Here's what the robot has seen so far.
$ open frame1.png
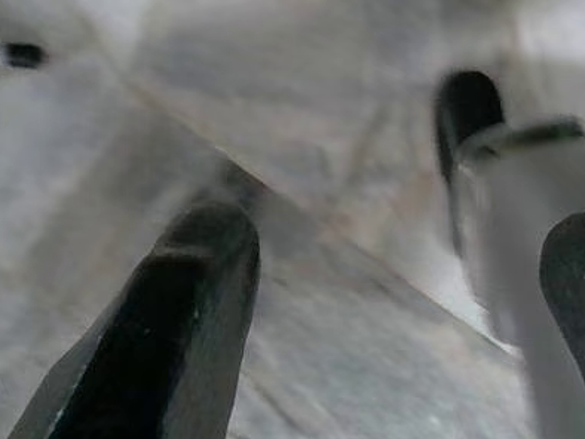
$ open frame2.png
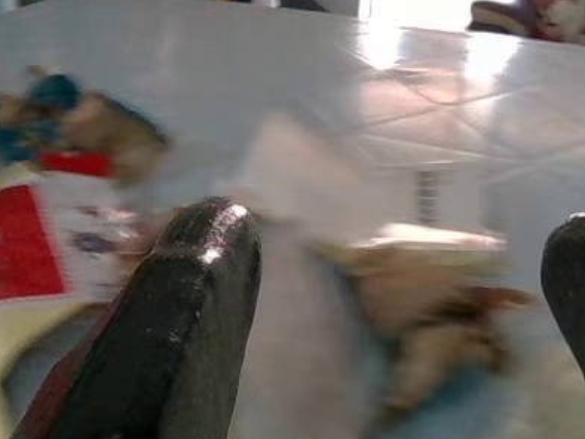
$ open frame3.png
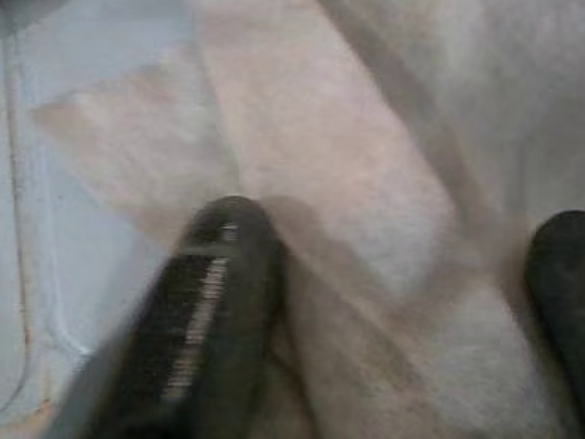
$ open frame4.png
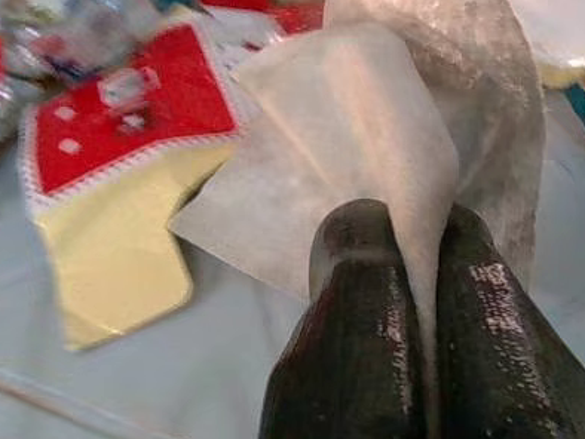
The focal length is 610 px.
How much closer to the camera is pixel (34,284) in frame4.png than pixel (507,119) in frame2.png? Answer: 0.302 m.
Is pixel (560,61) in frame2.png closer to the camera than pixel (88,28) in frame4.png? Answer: Nope.
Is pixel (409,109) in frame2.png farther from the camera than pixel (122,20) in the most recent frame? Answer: Yep.
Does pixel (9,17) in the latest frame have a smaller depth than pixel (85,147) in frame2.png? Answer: Yep.
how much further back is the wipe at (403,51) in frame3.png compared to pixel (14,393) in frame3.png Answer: 0.022 m.
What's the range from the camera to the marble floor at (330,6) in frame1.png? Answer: 0.589 m.
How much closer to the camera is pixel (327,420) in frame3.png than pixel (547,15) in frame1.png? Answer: 0.474 m.
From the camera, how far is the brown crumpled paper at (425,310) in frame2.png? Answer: 0.253 m.
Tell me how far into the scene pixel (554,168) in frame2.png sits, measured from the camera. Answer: 0.433 m.
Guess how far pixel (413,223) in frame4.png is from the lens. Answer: 0.077 m.
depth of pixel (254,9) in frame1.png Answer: 0.604 m.
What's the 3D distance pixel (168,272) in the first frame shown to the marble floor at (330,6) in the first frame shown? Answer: 0.560 m.
